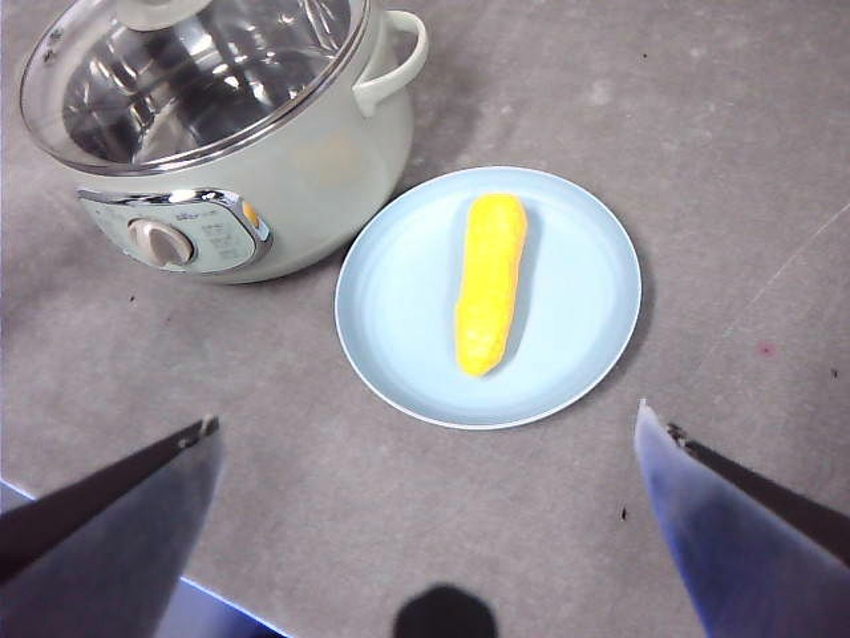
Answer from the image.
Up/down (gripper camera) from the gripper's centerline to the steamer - up
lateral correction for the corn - right
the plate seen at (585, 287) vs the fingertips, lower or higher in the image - higher
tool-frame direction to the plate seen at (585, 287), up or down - down
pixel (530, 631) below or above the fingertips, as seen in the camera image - below
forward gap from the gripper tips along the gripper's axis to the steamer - 9.5 inches
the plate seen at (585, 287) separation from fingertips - 11.2 inches
